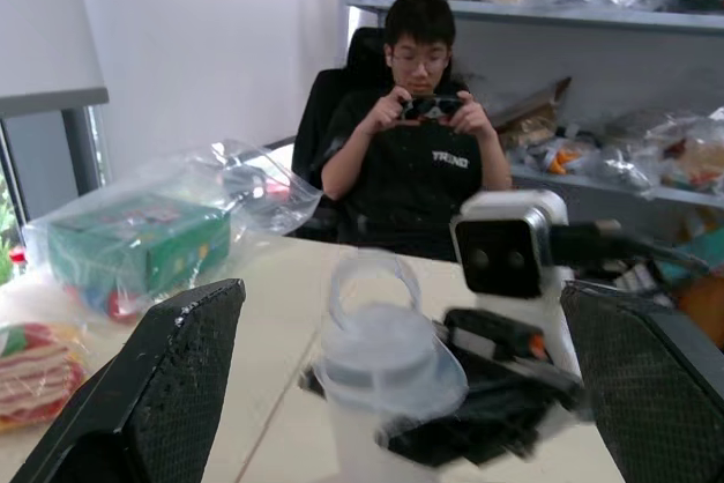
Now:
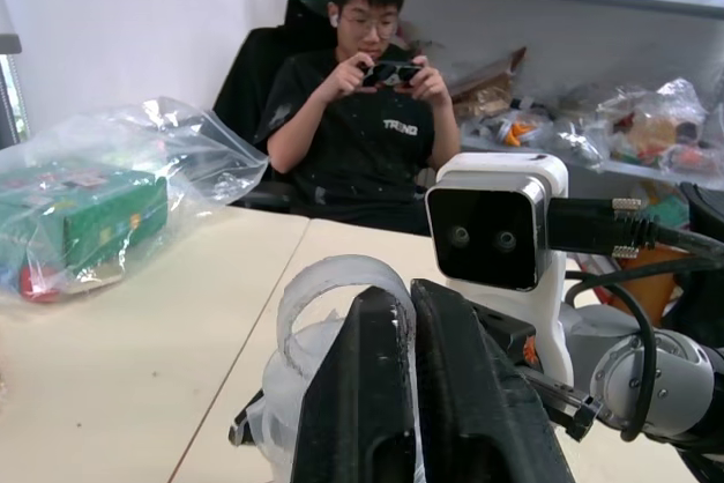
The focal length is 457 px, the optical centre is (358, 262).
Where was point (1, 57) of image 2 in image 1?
[90, 108]
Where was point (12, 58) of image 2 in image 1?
[99, 108]
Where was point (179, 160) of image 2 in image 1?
[242, 196]
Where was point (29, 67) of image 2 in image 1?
[113, 116]
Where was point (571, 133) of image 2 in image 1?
[618, 160]
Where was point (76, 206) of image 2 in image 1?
[157, 238]
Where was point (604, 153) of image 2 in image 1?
[654, 179]
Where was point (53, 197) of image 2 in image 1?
[138, 230]
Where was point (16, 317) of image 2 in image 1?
[104, 335]
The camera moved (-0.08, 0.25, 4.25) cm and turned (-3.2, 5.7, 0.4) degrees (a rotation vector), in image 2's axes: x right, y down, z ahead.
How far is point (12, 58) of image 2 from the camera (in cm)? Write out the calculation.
Match in image 1: (99, 108)
Lens distortion: too large to triangulate
Depth by eye ≈ 78.4 cm
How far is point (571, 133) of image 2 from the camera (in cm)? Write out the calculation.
Match in image 1: (618, 160)
Lens distortion: small
Without the rotation = (618, 160) rotated by (3.2, -5.7, -0.4) degrees = (563, 137)
Disparity in x = 563 - 571 = -8 px, too small to triangulate
Depth by eye ≈ 140.6 cm
